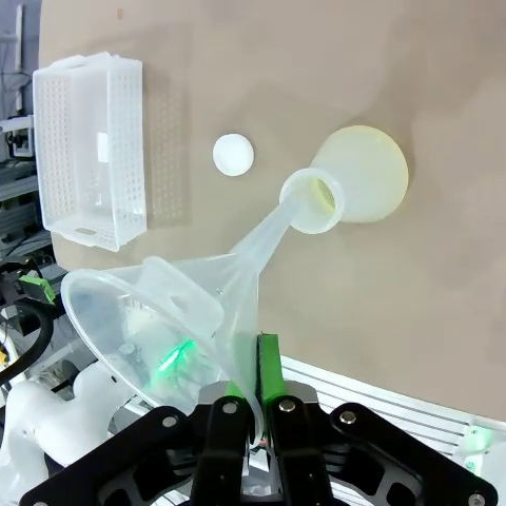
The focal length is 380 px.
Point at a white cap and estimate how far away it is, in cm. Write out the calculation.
Pixel: (233, 150)
Endpoints: (233, 134), (233, 175)
Apparent size = 175 - 134 = 41 px
Real size: about 5.2 cm
Distance from the camera = focal length * real size / apparent size = 380 * 5.2 / 41 = 48.2 cm
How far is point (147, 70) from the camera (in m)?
0.496
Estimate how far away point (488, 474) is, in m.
0.483
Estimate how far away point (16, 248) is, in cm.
149.4
